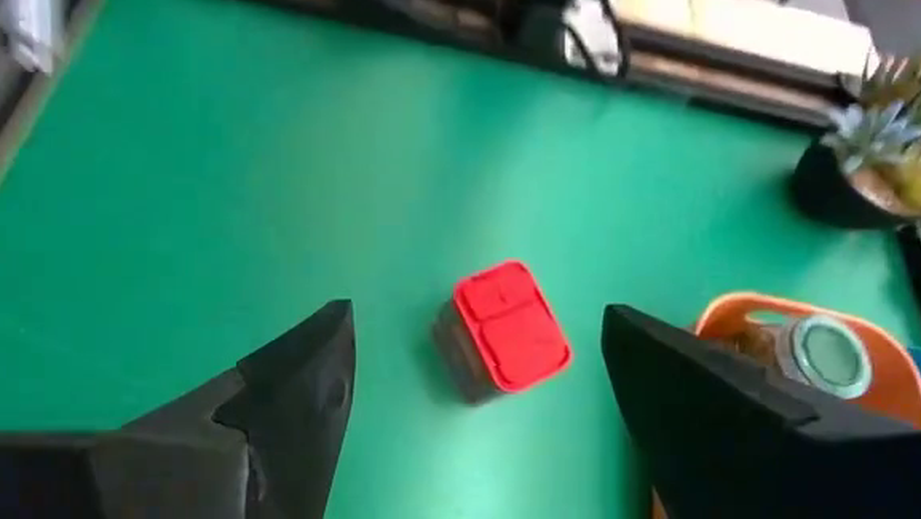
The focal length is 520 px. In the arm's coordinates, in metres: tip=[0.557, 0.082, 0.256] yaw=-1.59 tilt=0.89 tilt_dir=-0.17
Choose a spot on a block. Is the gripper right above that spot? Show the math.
Block: pixel (505, 328)
Where the gripper would land: (381, 461)
Gap right in the picture: about 0.055 m
Gap up in the picture: about 0.058 m
Picture right, in the arm's axes = (cos(yaw), sin(yaw)) = (cos(-1.59), sin(-1.59)) = (-0.019, -1.000)
Picture up, in the arm's axes = (-sin(yaw), cos(yaw)) = (1.000, -0.019)
Move = gap right * picture right + gap up * picture up = 0.055 * (-0.019, -1.000) + 0.058 * (1.000, -0.019) = (0.057, -0.056) m
Target = tip + move = (0.557, 0.082) + (0.057, -0.056) = (0.614, 0.026) m
Distance to move = sqrt(0.057^2 + (-0.056)^2) = 0.080 m
Lined up (within 0.02 m)? 0.080 >= 0.02, so no
